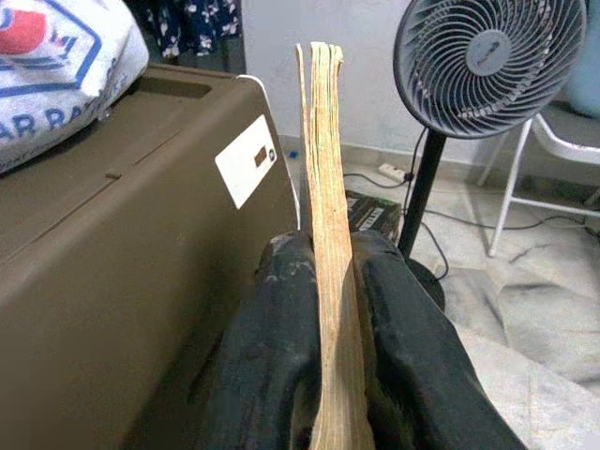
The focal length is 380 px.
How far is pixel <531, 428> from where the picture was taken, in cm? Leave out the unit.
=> 79.0
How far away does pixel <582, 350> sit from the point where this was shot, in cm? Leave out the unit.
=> 91.8
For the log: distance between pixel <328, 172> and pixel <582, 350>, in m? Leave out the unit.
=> 1.094
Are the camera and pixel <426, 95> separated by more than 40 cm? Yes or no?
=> Yes.
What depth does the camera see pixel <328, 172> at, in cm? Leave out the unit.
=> 10.8
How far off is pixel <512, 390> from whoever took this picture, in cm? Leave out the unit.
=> 84.5
